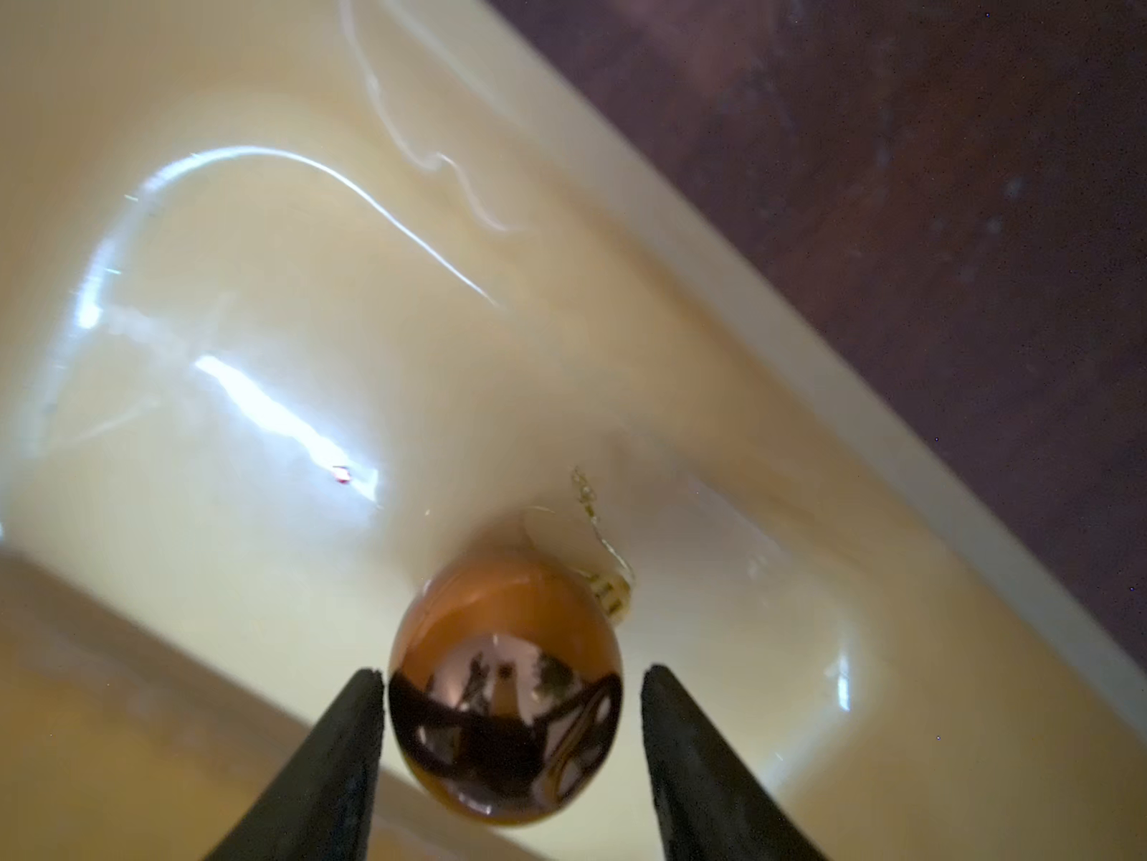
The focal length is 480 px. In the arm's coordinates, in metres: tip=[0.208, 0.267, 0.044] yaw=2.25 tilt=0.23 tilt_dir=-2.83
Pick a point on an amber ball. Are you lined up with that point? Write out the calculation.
Amber ball: pixel (505, 693)
Where the gripper would land: (519, 698)
Gap right in the image ≈ -0.003 m
Gap up in the image ≈ 0.009 m
Image right, in the arm's axes = (cos(yaw), sin(yaw)) = (cos(2.25), sin(2.25)) = (-0.628, 0.778)
Image up, in the arm's axes = (-sin(yaw), cos(yaw)) = (-0.778, -0.628)
Move = gap right × image right + gap up × image up = -0.003 × (-0.628, 0.778) + 0.009 × (-0.778, -0.628) = (-0.005, -0.008) m
New position = tip + move = (0.208, 0.267) + (-0.005, -0.008) = (0.203, 0.259) m
Length of the move = √((-0.005)² + (-0.008)²) = 0.009 m
Lined up (within 0.02 m)? 0.009 < 0.02, so yes
